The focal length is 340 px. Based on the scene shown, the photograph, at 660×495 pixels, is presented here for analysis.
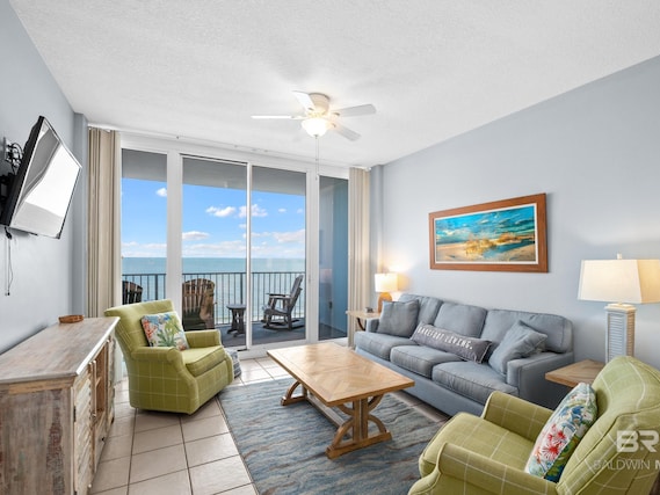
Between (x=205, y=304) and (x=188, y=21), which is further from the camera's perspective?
(x=205, y=304)

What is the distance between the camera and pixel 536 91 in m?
2.87

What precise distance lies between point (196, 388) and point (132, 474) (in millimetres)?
795

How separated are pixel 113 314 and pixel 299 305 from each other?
2592 millimetres

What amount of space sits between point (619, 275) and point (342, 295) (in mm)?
3689

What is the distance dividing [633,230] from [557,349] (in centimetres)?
109

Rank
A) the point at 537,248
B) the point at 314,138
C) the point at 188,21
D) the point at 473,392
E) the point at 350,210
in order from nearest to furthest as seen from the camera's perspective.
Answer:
the point at 188,21, the point at 473,392, the point at 537,248, the point at 314,138, the point at 350,210

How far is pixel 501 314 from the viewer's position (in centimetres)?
329

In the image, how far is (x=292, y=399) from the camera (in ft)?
10.6

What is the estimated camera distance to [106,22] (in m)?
2.15

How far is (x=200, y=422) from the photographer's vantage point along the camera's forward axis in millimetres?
2898

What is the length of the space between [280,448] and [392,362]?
1.49 m

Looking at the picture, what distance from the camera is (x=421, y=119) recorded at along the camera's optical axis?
3.51m

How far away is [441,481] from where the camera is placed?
4.62ft

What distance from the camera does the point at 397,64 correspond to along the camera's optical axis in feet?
8.25

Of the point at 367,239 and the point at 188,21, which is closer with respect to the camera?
the point at 188,21

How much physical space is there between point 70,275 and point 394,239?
3875 mm

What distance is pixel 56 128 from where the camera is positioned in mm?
2920

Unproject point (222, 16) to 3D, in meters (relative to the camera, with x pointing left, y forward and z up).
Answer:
(0.64, 2.07, 1.37)

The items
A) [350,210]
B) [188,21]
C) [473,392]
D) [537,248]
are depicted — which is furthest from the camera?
[350,210]

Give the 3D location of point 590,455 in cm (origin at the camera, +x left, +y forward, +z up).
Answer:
(-88, 113, -70)

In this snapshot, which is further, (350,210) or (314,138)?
(350,210)

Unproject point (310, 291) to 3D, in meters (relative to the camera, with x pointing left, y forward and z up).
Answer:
(0.29, 5.13, -0.66)
